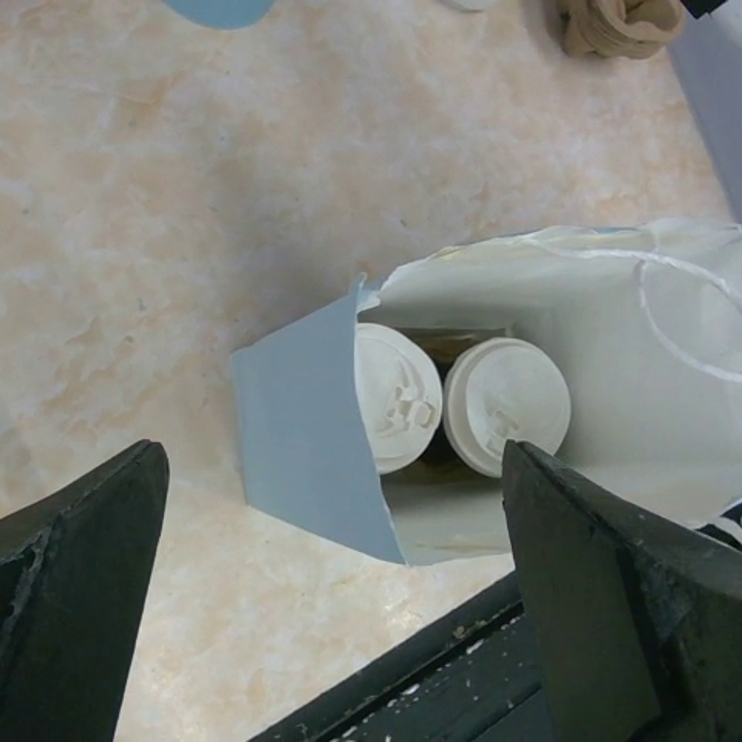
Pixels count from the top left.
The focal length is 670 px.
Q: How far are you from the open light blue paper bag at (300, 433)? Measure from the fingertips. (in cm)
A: The fingertips are 19.1cm from the open light blue paper bag at (300, 433).
